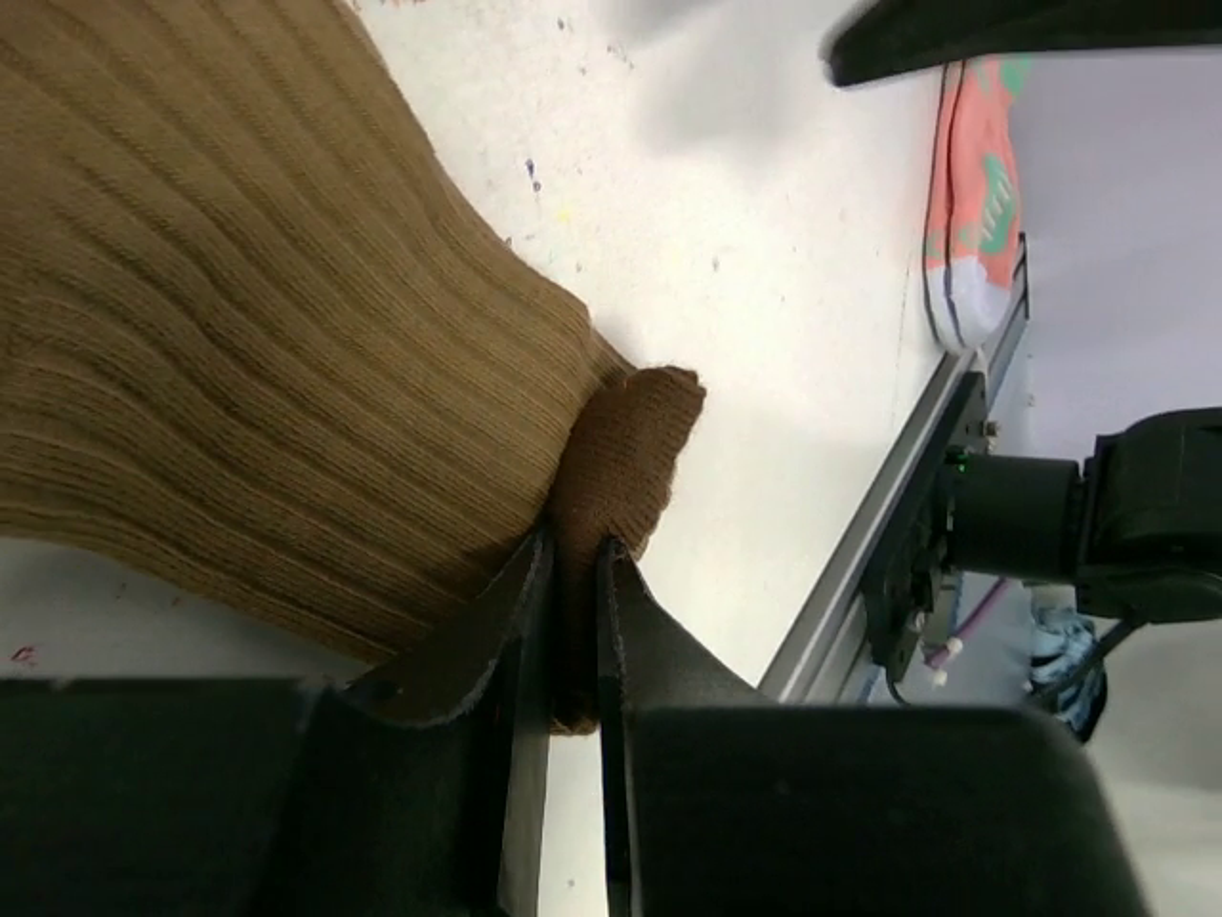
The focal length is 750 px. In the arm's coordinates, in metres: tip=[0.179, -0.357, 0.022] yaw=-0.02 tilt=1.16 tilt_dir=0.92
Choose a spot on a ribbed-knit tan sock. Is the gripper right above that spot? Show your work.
Ribbed-knit tan sock: pixel (294, 392)
Going straight down, the gripper lands at: (578, 552)
Gap right in the image ~ -0.058 m
Gap up in the image ~ 0.030 m
Image right, in the arm's axes = (cos(yaw), sin(yaw)) = (cos(-0.02), sin(-0.02)) = (1.000, -0.020)
Image up, in the arm's axes = (-sin(yaw), cos(yaw)) = (0.020, 1.000)
Move = gap right * image right + gap up * image up = -0.058 * (1.000, -0.020) + 0.030 * (0.020, 1.000) = (-0.057, 0.031) m
New position = tip + move = (0.179, -0.357) + (-0.057, 0.031) = (0.122, -0.326) m
Distance to move = sqrt((-0.057)**2 + 0.031**2) = 0.065 m
Lined up (within 0.02 m)? 0.065 >= 0.02, so no
